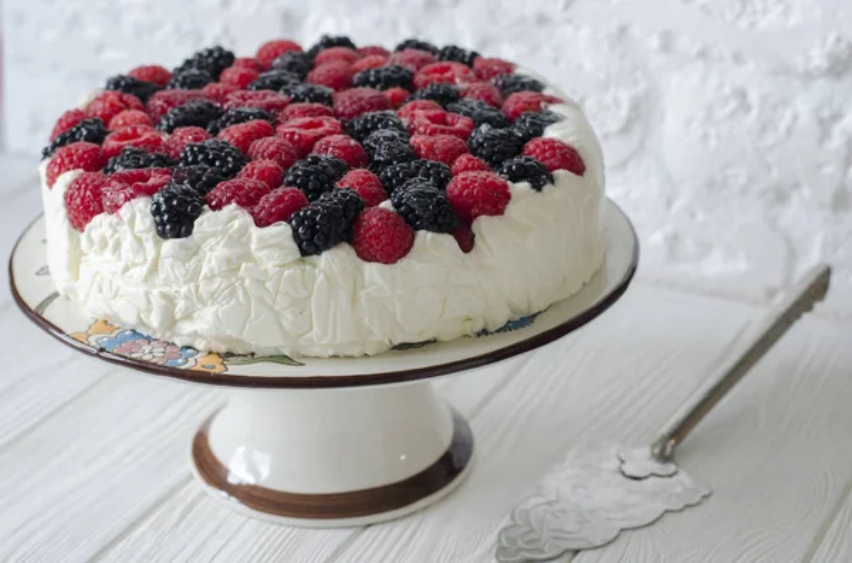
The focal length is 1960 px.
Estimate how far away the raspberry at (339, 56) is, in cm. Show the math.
Opposite edges: (314, 57), (359, 56)
Real size ≈ 1.9 cm
Size in the image = √((359 − 314)² + (57 − 56)²) = 45 px
Distance = focal length × real size ÷ size in the image = 1960 × 1.9 ÷ 45 = 82.8 cm
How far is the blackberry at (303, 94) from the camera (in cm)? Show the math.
Opposite edges: (280, 91), (332, 96)
Real size ≈ 2.2 cm
Size in the image = √((332 − 280)² + (96 − 91)²) = 52 px
Distance = focal length × real size ÷ size in the image = 1960 × 2.2 ÷ 52 = 82.9 cm
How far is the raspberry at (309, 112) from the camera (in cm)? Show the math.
Opposite edges: (278, 115), (332, 108)
Real size ≈ 2.2 cm
Size in the image = √((332 − 278)² + (115 − 108)²) = 54 px
Distance = focal length × real size ÷ size in the image = 1960 × 2.2 ÷ 54 = 79.9 cm
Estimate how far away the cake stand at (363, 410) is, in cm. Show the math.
Opposite edges: (7, 285), (636, 269)
Real size ≈ 25.1 cm
Size in the image = √((636 − 7)² + (285 − 269)²) = 629 px
Distance = focal length × real size ÷ size in the image = 1960 × 25.1 ÷ 629 = 78.2 cm
